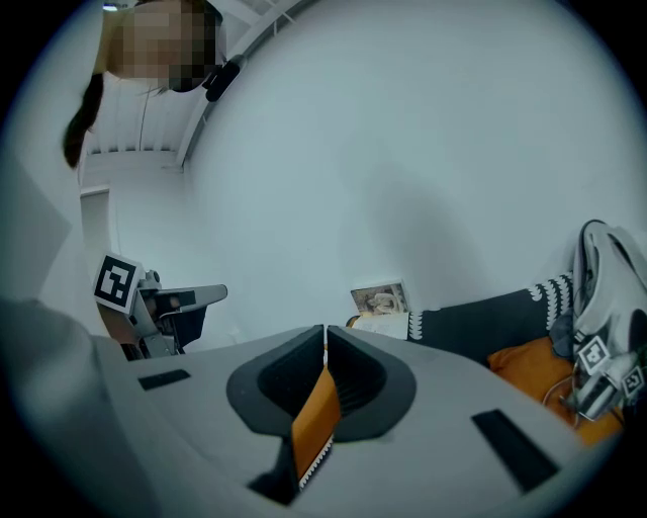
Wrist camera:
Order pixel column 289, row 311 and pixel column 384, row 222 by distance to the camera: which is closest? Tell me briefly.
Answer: Pixel column 384, row 222, I think.
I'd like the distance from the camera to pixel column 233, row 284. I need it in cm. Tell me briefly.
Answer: The depth is 133.1cm.
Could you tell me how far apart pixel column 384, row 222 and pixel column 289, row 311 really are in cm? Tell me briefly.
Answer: It's about 77.3cm.
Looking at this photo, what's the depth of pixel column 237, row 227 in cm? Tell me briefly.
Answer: It's about 105.7cm away.
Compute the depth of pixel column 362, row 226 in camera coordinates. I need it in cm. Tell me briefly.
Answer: Depth: 57.3cm.
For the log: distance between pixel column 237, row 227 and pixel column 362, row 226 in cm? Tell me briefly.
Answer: Somewhere around 94.1cm.
